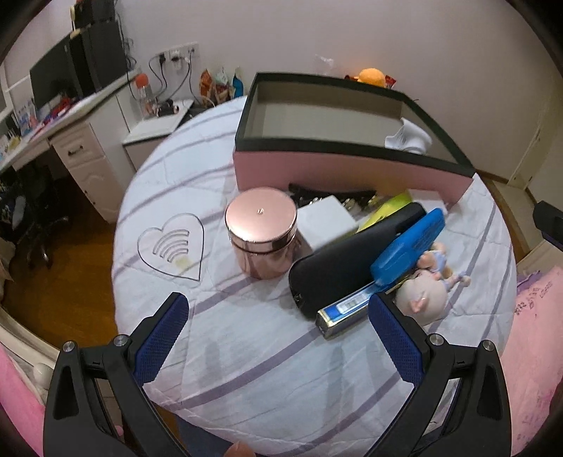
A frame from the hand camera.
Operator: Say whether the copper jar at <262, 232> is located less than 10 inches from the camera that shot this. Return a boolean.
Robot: true
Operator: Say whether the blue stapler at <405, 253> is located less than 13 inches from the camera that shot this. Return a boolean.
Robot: true
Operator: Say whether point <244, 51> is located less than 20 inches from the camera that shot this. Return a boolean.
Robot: false
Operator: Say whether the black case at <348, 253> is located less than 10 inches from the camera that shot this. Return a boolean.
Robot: true
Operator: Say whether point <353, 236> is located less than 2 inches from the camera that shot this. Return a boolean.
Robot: false
